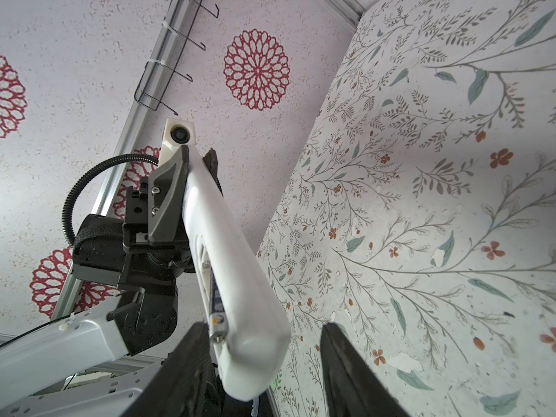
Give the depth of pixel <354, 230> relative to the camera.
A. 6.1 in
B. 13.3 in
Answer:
B. 13.3 in
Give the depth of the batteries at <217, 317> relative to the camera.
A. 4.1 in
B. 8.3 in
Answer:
A. 4.1 in
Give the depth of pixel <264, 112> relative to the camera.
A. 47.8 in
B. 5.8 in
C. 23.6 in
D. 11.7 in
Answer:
C. 23.6 in
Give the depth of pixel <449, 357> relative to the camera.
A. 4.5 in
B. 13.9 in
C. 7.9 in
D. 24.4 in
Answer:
C. 7.9 in
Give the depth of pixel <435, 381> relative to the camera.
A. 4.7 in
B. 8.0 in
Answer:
B. 8.0 in
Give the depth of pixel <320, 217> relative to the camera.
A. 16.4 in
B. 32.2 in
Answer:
A. 16.4 in
